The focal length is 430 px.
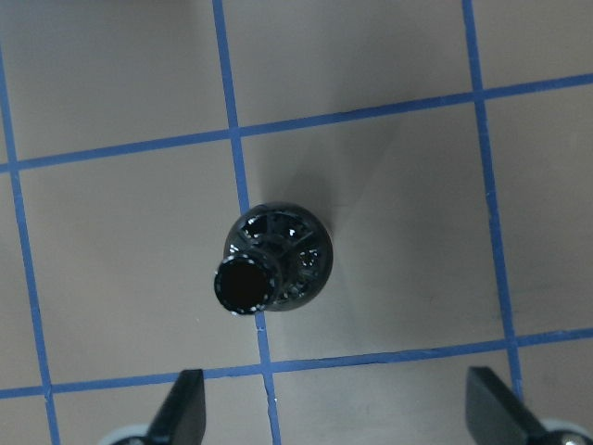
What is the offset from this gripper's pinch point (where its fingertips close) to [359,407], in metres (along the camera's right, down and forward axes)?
(0.047, 0.128, 0.270)

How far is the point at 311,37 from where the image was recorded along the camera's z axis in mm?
423

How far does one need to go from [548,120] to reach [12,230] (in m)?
0.555

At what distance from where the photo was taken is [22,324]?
456mm

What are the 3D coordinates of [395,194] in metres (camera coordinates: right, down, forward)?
(0.093, -0.027, 0.421)

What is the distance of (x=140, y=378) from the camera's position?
0.447 m

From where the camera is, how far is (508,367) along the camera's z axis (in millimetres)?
418

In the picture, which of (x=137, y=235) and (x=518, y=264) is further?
(x=137, y=235)

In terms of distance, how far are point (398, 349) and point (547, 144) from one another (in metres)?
0.245

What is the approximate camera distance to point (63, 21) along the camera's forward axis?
441mm

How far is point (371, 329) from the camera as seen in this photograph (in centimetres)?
42.7

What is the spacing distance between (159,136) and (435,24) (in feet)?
0.963

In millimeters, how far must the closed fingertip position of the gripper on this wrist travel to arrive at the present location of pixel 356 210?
276

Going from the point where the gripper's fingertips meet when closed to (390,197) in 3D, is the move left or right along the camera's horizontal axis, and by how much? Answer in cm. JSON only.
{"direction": "right", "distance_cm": 7.7}

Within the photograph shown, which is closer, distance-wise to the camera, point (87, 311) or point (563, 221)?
point (563, 221)

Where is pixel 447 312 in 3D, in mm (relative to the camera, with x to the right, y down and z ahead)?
(145, 89, 421)

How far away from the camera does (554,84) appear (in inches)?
16.01

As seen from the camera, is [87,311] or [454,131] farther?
[87,311]

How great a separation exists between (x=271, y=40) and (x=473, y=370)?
37.5 cm

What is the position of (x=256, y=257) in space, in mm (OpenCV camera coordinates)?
(-19, 15, 186)

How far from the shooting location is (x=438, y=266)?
0.420 meters

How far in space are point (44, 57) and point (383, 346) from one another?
1.497 ft

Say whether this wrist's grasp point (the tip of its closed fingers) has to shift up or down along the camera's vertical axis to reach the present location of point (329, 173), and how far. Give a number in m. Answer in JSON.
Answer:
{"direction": "up", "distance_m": 0.106}

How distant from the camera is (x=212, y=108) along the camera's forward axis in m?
0.433

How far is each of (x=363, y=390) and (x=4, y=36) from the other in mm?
523
